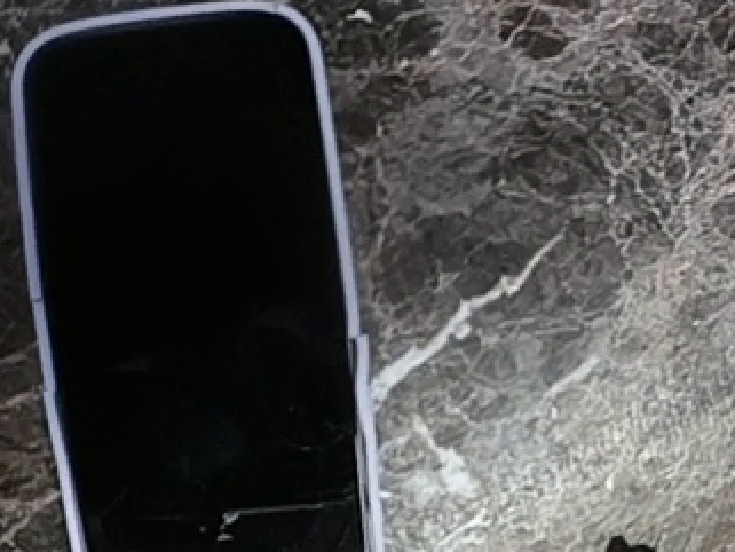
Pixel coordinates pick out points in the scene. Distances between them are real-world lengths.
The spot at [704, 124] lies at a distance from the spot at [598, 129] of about 1.4 inches.
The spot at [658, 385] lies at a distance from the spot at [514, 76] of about 3.8 inches.
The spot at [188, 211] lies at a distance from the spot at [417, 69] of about 2.7 inches.
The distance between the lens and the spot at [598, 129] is 8.2 inches.
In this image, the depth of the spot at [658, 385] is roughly 8.5 inches.
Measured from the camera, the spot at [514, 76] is 8.0 inches away.
